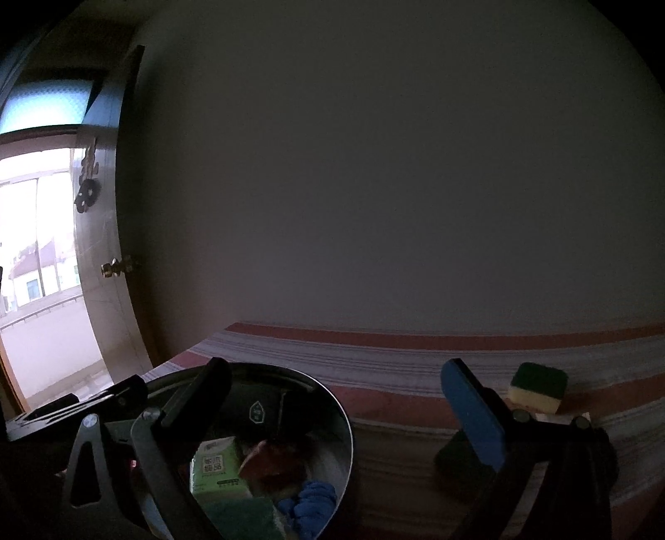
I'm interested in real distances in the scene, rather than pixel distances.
The spot at (187, 204) lies at a distance from the spot at (274, 171) of about 321 millimetres.
From the viewpoint of this photo, the spot at (440, 318) is 467 millimetres away.
In this image, the depth of the spot at (536, 308) is roughly 382 millimetres.
From where the picture was taken, the spot at (267, 263) is about 586 millimetres away.
The camera is separated from the spot at (187, 204) by 637 millimetres.
Of the two, the spot at (484, 186) and the spot at (274, 171), the farther is the spot at (274, 171).
From the spot at (536, 308) to the spot at (376, 182) it is 395 millimetres.
The distance from the spot at (440, 318) to the spot at (267, 263) is 399 millimetres.
